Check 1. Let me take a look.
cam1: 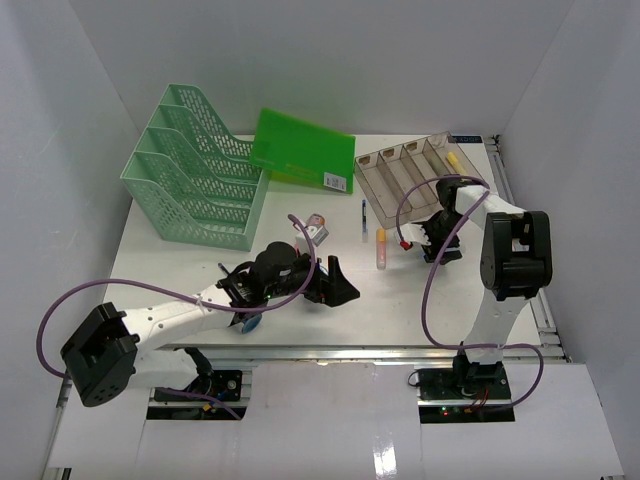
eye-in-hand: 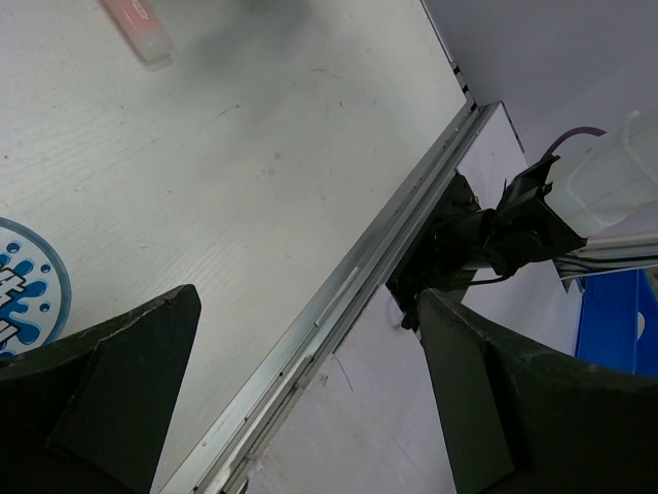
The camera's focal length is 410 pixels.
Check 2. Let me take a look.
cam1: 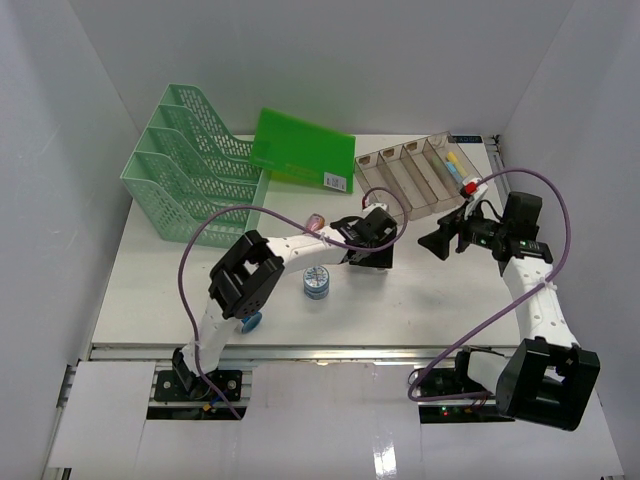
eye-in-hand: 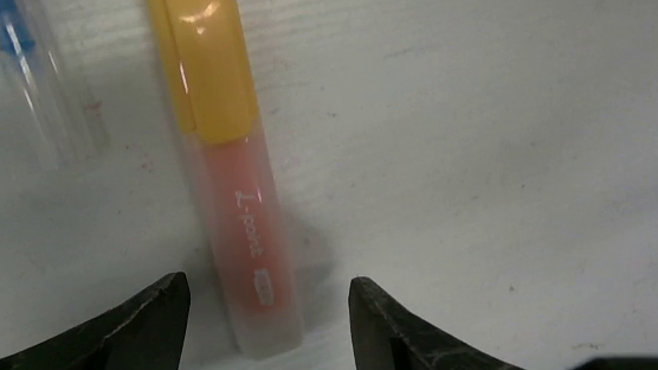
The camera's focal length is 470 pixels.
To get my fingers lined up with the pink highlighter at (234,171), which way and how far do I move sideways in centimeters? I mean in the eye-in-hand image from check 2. 0.9 centimetres to the left
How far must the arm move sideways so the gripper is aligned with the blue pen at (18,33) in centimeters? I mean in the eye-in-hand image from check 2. 6.3 centimetres to the left
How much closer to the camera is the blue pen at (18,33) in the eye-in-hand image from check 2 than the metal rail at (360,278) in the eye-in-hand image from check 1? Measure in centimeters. 26.0 centimetres
